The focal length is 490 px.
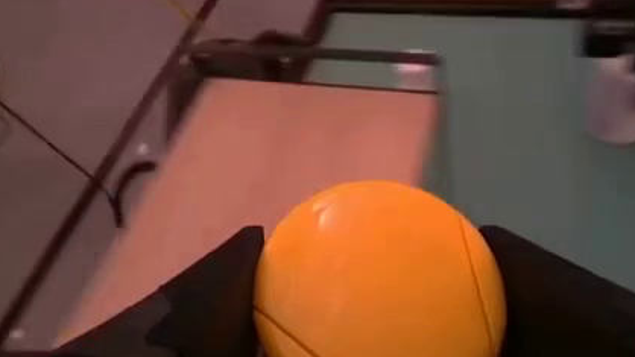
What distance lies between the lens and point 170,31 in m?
2.282

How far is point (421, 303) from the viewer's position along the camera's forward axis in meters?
0.082

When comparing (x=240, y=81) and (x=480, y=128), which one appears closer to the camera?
(x=240, y=81)

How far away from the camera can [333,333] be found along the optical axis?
81 mm

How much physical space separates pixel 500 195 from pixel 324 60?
0.924 feet

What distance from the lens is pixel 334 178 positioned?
34.2 cm

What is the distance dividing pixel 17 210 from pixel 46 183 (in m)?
0.149

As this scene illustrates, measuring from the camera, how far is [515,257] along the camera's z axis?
8.7cm

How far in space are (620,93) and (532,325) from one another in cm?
39.4

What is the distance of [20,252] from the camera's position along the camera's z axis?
6.094 ft

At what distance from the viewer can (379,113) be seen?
14.29 inches

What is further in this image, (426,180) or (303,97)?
(303,97)

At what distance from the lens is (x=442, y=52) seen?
0.571 metres

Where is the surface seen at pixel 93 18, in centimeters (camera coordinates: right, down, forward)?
(-115.2, -82.2, 252.2)

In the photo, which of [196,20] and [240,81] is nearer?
[240,81]

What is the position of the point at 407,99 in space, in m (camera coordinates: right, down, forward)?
(0.067, -0.059, 0.362)

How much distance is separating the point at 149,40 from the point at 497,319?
244.6 centimetres

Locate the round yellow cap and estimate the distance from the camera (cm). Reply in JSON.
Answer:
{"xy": [379, 306], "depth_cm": 8.1}
